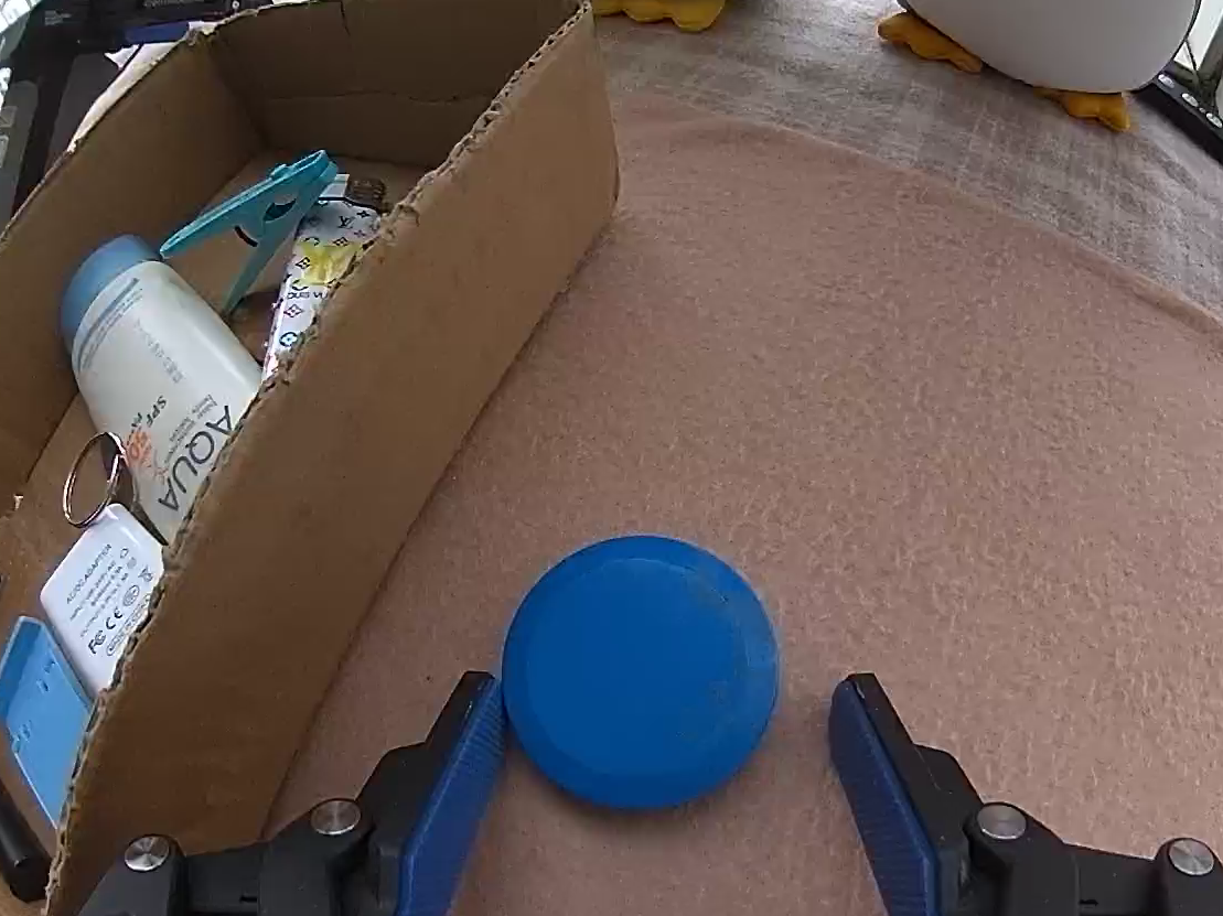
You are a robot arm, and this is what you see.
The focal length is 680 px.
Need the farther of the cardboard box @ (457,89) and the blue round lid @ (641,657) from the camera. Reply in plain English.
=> Between the cardboard box @ (457,89) and the blue round lid @ (641,657), the object deeper in the scene is the cardboard box.
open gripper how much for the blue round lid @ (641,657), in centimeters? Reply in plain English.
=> In reality, the blue round lid @ (641,657) is 4.8 cm wide.
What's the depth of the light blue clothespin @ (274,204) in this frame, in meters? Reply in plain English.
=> Relative to the camera, the light blue clothespin @ (274,204) sits at a depth of 0.141 m.
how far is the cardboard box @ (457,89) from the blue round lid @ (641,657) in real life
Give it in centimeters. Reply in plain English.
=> The real-world distance between the blue round lid @ (641,657) and the cardboard box @ (457,89) is approximately 15.5 cm.
